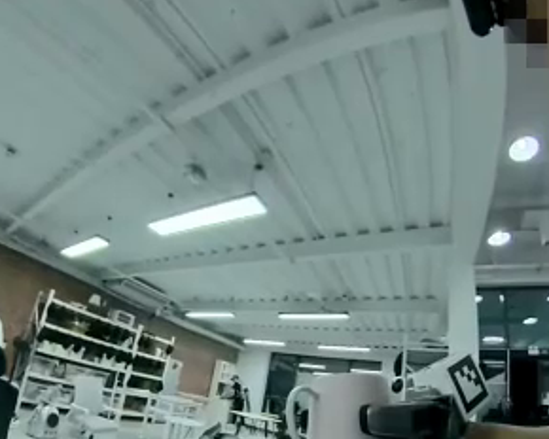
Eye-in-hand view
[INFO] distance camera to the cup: 0.2m
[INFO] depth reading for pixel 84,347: 3.6m
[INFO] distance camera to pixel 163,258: 4.1m
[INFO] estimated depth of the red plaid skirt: red plaid skirt not found
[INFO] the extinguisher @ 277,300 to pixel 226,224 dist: not found
